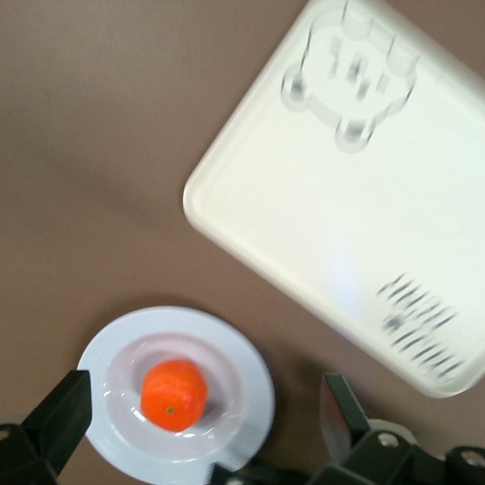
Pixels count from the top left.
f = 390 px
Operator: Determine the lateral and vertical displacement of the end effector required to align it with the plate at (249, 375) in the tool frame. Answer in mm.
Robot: 29 mm to the right, 99 mm down.
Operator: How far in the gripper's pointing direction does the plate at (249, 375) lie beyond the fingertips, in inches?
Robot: 9.8 in.
